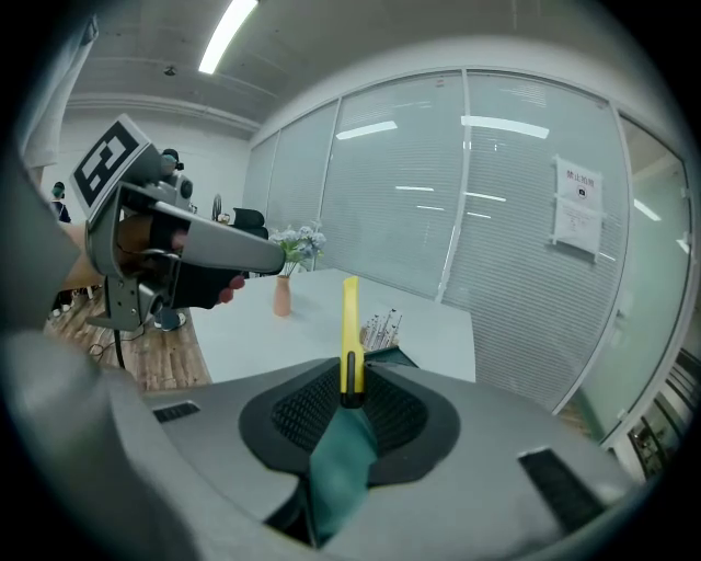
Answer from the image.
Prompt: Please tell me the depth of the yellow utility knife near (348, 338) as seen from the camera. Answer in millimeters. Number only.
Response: 118

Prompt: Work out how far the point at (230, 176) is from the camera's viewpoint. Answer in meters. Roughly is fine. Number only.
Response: 2.40

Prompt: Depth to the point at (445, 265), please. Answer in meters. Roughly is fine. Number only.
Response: 0.86

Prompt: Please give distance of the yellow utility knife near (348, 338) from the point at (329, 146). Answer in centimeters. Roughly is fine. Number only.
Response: 172

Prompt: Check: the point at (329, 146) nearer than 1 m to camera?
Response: No

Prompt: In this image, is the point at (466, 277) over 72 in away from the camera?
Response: No

